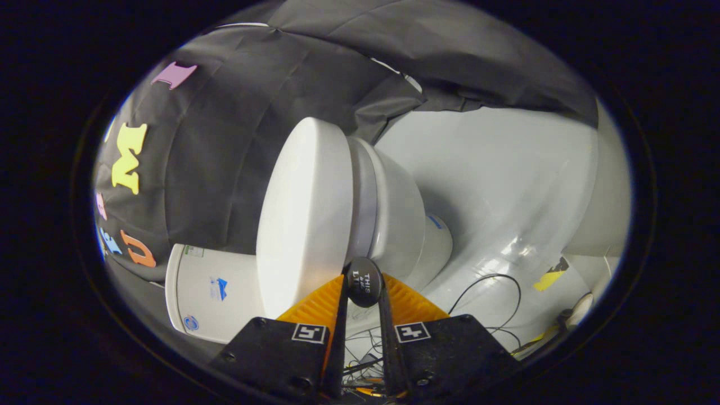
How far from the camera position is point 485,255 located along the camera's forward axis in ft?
1.31

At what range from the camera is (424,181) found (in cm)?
62.2

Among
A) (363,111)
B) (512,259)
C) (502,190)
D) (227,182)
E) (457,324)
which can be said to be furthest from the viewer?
(363,111)

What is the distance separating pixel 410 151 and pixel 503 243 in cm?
53.9

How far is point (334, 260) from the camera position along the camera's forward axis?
14.3 cm

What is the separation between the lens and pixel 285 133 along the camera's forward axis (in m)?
0.76

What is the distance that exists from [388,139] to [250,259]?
0.83 m

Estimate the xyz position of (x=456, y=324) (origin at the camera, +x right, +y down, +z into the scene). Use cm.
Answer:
(4.6, 6.8, 6.1)

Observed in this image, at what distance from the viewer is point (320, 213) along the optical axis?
13.8cm

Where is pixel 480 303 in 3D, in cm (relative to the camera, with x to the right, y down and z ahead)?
(31.5, 30.7, 34.3)

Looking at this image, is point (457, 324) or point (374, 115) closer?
point (457, 324)

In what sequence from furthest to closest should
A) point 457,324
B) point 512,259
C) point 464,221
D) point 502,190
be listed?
point 464,221, point 502,190, point 512,259, point 457,324

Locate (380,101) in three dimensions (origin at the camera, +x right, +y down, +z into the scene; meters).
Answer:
(0.085, -0.656, 0.838)

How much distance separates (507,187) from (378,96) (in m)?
0.83

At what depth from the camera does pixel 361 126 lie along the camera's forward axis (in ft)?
3.15

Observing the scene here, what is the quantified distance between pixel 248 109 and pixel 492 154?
3.229 ft

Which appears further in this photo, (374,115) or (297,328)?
(374,115)

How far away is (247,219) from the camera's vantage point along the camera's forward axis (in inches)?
34.08

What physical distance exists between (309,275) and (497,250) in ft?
1.55

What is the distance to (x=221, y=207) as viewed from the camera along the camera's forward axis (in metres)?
0.73

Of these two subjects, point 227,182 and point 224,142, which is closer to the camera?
point 224,142

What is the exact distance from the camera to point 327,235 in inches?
5.47

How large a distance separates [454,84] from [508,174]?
411 mm
